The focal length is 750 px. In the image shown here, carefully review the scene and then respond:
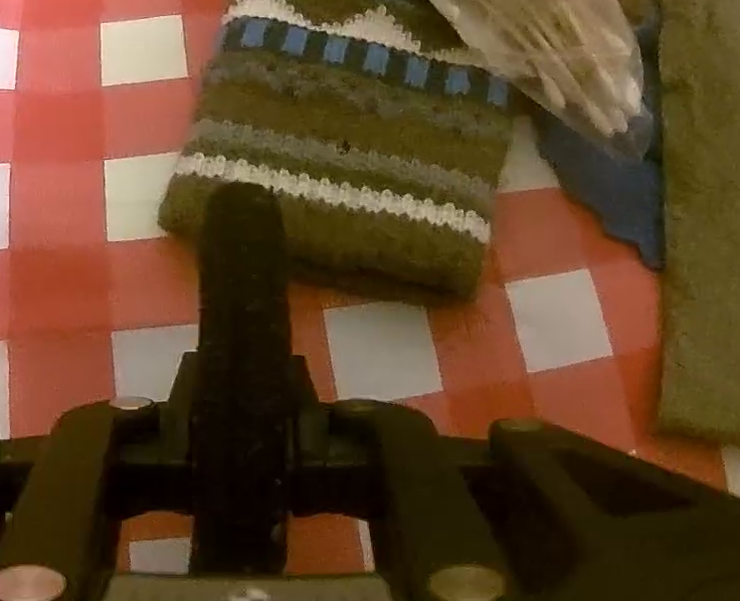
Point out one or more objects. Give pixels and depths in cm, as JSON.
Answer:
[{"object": "knitted patterned sock", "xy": [341, 112], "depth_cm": 19.9}, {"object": "checkered tablecloth", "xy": [30, 112], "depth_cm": 20.3}]

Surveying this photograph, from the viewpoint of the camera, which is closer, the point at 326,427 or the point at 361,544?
the point at 326,427

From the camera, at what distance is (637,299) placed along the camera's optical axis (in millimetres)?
213

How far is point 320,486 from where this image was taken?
0.312 ft

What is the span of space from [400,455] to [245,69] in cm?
14.3

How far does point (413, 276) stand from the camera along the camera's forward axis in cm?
19.3

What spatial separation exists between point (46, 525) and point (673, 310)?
185 millimetres

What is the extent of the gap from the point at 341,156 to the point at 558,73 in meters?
0.07

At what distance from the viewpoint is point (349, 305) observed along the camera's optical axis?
19.9cm

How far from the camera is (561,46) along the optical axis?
20.1 cm

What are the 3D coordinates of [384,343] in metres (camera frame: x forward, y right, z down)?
(0.197, 0.004, 0.011)

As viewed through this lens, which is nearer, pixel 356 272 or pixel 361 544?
pixel 361 544

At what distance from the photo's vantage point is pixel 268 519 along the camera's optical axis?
0.09 metres

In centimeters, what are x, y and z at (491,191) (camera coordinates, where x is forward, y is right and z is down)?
(19.8, 3.3, -2.9)

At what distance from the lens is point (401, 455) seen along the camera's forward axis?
90 millimetres

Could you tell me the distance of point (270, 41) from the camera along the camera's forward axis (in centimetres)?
20.3

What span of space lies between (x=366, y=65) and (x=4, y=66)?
0.11 metres

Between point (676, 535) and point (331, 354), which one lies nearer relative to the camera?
point (676, 535)
